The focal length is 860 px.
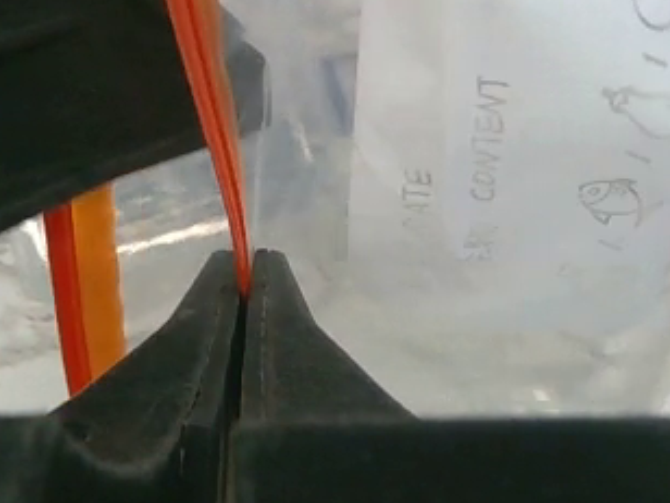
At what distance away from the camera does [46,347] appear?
1.205 feet

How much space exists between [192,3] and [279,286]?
4.2 cm

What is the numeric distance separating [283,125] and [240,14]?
0.182 ft

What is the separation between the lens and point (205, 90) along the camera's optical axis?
11.7 cm

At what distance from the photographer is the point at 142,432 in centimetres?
7.6

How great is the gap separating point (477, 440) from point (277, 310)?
0.260 feet

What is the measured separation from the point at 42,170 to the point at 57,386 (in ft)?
0.895

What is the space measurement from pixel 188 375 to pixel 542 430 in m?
0.061

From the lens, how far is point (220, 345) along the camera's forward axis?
0.102 m

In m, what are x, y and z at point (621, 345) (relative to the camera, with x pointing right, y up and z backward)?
(0.109, -0.035, -0.337)

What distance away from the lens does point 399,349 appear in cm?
34.9

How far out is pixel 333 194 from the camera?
0.354m

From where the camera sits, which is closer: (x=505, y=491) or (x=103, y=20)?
(x=505, y=491)

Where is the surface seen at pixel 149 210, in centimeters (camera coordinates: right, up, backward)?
(-8.0, 1.8, -36.3)

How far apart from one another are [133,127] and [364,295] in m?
0.240

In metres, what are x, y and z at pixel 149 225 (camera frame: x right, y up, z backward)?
(-0.080, 0.011, -0.363)

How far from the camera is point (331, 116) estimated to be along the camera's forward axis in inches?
14.00

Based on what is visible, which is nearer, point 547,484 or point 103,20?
point 547,484

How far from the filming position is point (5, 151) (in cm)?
11.0

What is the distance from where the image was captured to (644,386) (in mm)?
335
